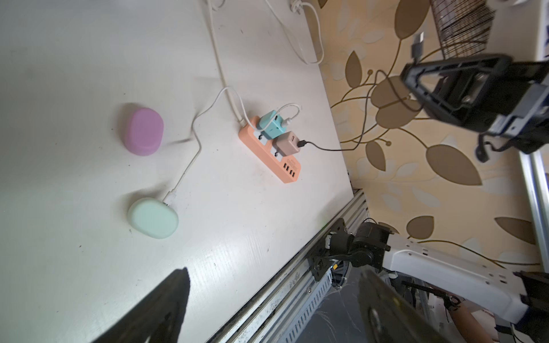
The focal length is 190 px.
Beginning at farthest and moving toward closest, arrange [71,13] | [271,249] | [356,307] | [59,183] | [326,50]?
[326,50] → [356,307] → [271,249] → [71,13] → [59,183]

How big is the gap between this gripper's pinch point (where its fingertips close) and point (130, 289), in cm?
23.7

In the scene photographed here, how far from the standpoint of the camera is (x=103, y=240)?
0.22 metres

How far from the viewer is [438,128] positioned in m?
0.56

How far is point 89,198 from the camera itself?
221 mm

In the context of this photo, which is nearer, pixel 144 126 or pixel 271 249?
pixel 144 126

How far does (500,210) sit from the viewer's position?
20.17 inches

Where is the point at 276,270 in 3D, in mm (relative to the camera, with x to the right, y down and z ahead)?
(7, 190, 392)

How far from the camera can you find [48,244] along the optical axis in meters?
0.20

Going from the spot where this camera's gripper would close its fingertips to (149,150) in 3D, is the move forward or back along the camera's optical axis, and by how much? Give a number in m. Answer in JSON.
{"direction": "forward", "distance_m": 0.158}

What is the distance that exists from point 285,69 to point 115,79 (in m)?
0.39

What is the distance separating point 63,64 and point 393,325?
368mm

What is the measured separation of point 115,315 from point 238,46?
467mm

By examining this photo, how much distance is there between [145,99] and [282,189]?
0.29 metres

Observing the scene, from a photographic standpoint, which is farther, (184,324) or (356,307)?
(356,307)

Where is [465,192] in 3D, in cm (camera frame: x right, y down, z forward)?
(55.3, 5.7, 55.1)

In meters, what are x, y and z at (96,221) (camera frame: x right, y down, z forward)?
(-0.205, 0.055, 0.222)

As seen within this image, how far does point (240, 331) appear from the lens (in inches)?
12.48

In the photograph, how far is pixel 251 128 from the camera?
365mm

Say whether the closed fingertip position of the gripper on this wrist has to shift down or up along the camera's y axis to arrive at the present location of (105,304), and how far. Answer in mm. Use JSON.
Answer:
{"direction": "down", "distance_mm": 91}

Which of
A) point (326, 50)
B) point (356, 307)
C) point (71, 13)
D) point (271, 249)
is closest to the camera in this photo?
point (71, 13)

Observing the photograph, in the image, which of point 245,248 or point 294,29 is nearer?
point 245,248

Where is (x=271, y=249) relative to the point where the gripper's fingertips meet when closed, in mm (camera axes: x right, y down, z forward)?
(-5, 100, 295)

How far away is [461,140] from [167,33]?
739mm

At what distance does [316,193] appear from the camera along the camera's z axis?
0.53m

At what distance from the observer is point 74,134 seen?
221mm

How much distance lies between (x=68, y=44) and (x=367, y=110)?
0.72 m
